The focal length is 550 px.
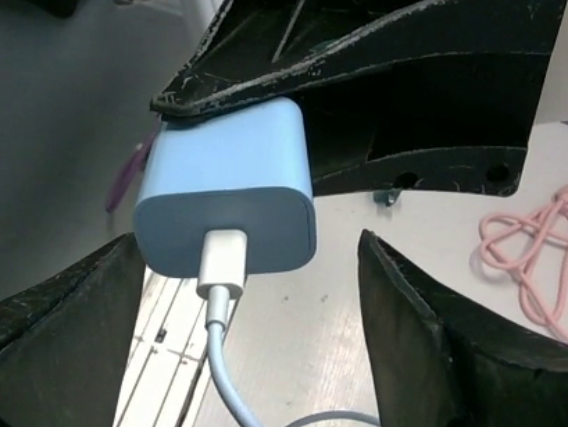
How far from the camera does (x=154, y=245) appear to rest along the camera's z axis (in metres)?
0.131

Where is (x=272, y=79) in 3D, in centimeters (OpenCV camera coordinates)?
(-0.3, -3.7, 14.9)

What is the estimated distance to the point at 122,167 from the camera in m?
0.628

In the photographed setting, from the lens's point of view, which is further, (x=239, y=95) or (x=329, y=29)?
(x=329, y=29)

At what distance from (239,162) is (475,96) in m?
0.091

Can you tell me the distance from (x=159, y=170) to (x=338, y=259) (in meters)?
0.496

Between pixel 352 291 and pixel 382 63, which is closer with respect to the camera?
pixel 382 63

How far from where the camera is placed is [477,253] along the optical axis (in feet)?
2.120

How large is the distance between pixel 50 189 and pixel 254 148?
1.731 ft

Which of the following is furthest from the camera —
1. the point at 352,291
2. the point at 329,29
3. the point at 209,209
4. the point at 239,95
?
the point at 352,291

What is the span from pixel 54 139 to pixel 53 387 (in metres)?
0.603

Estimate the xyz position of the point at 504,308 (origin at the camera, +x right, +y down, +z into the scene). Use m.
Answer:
(0.243, 0.103, 0.613)

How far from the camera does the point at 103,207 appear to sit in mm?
596

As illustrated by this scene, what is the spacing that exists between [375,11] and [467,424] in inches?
5.68

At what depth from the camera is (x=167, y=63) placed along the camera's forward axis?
2.395 ft

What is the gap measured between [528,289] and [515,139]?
0.496 meters

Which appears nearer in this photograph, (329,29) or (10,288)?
(329,29)

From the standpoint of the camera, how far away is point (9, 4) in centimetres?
74.6

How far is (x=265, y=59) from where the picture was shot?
160mm

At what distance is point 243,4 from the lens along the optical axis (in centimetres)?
18.3

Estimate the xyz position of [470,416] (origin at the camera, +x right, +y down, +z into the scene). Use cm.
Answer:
(2.3, 2.5, 6.9)

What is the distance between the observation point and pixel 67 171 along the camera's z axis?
61.2 cm

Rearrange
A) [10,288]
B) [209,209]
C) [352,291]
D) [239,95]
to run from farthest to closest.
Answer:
[352,291] > [10,288] > [239,95] > [209,209]
